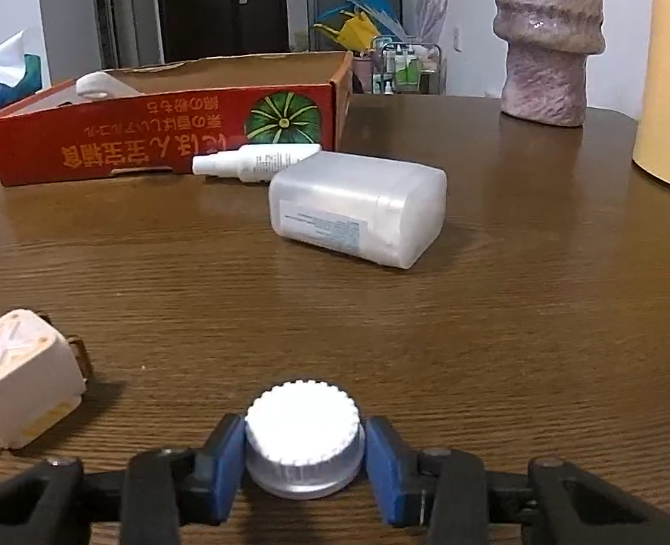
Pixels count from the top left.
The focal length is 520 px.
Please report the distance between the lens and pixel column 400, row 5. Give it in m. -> 2.759
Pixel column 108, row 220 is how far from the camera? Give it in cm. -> 34.0
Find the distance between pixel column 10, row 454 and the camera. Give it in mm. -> 160
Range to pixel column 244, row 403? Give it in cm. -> 19.0
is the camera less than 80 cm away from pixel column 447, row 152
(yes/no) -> yes
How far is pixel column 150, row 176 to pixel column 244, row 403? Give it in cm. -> 28.1
